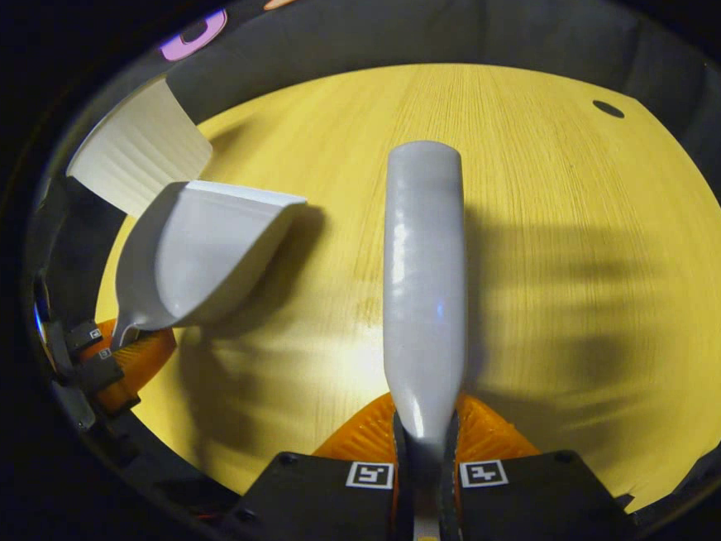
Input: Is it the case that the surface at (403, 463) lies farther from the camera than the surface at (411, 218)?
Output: no
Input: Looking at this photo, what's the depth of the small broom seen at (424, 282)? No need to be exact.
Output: approximately 100 millimetres
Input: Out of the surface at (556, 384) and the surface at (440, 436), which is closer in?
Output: the surface at (440, 436)
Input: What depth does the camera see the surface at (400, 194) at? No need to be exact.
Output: approximately 110 millimetres
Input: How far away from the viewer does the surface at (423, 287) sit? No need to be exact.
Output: approximately 99 millimetres
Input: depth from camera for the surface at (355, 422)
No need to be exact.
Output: approximately 97 millimetres
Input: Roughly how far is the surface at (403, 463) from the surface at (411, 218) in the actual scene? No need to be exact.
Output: approximately 105 millimetres
